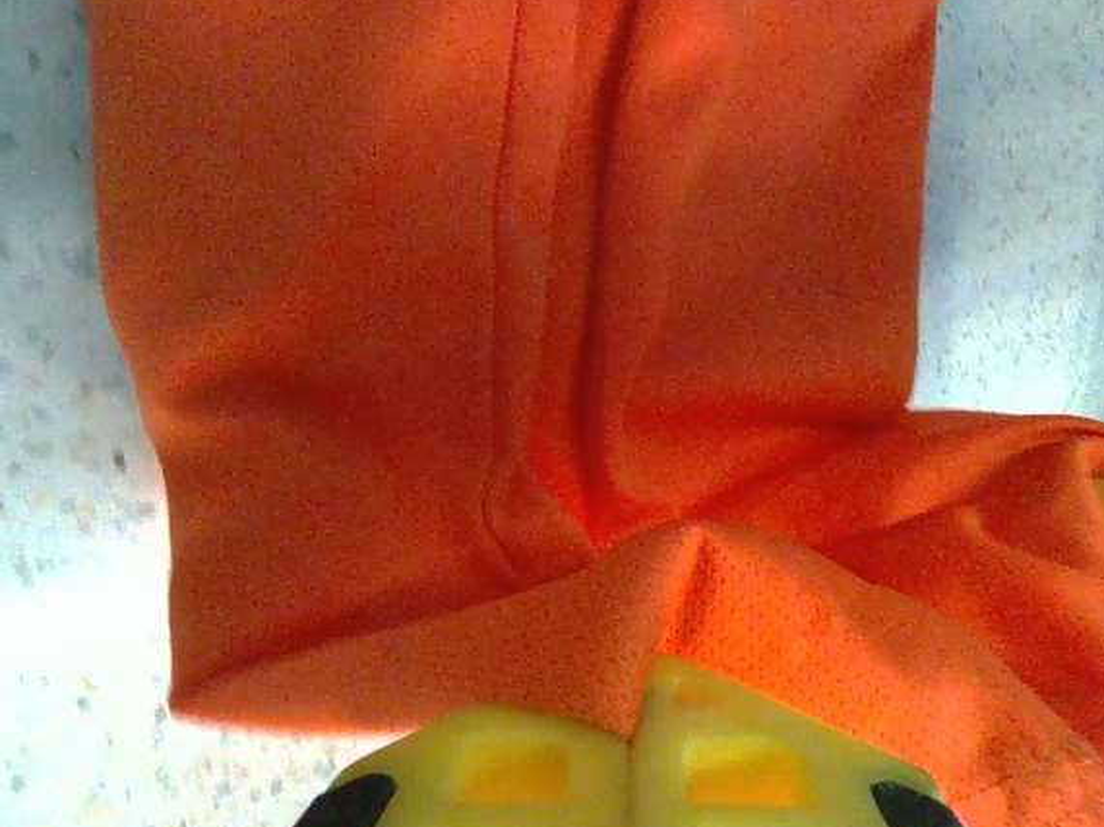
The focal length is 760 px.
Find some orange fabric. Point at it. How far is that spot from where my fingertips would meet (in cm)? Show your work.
Where the fingertips would meet: at (630, 698), depth ≈ 9.3 cm
Orange fabric: at (510, 262), depth ≈ 17.2 cm
Forward = object depth − fingertip depth = 17.2 − 9.3 = 7.9 cm
Right of the fingertips ≈ -2.6 cm
Down from the fingertips ≈ -7.0 cm
Distance = √(forward² + right² + down²) = √(7.9² + (-2.6)² + (-7.0)²) = 10.9 cm
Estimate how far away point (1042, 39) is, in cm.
28.7
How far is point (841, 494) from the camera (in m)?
0.21
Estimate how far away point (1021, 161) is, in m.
0.30
